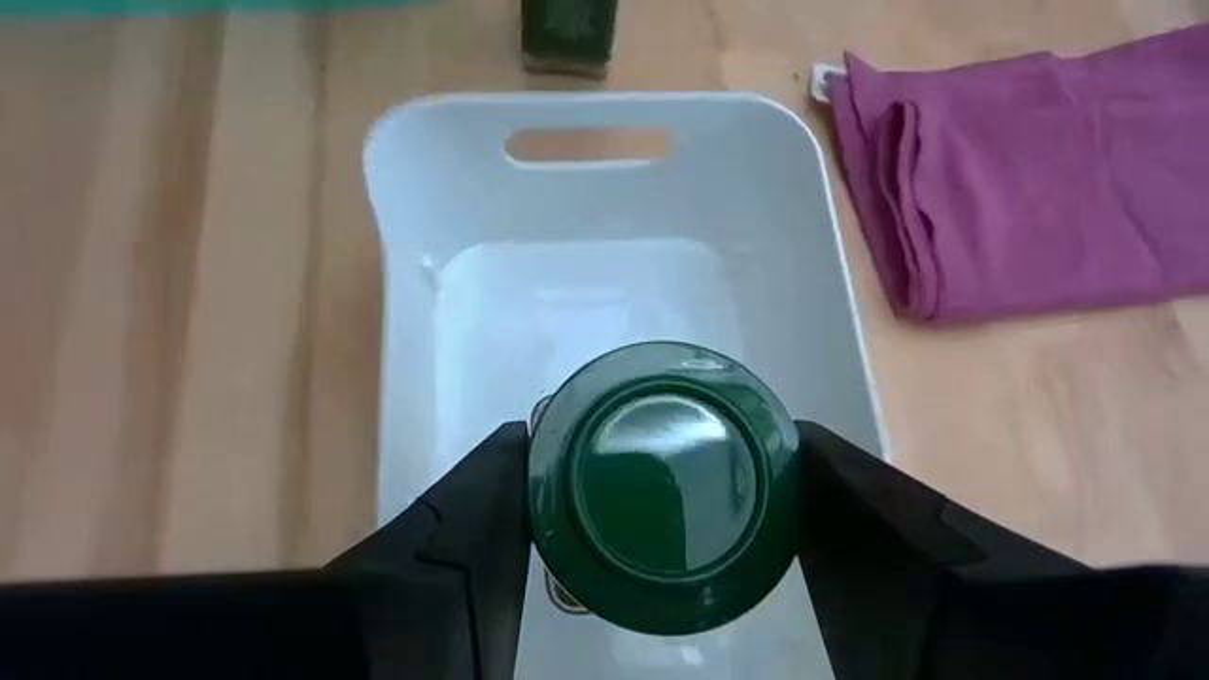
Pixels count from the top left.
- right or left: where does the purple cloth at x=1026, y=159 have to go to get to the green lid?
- Left
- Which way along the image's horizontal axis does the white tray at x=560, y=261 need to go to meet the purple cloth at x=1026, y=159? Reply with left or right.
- Right
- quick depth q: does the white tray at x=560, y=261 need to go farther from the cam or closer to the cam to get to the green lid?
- Closer
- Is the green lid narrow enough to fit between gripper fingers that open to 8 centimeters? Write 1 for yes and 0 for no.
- 1
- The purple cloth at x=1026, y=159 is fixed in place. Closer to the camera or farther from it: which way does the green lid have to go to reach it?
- Farther
